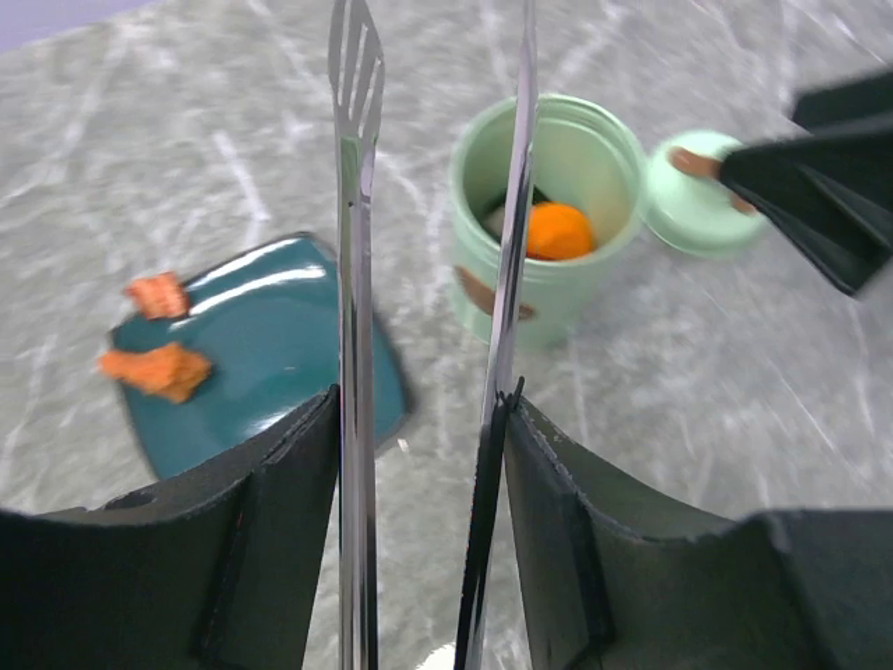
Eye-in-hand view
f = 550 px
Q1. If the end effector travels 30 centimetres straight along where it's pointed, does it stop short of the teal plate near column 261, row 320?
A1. no

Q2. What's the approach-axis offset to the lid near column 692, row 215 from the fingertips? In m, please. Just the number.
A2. 0.271

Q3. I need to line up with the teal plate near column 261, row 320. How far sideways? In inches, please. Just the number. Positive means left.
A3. +5.3

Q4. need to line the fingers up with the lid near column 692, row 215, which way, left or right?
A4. right

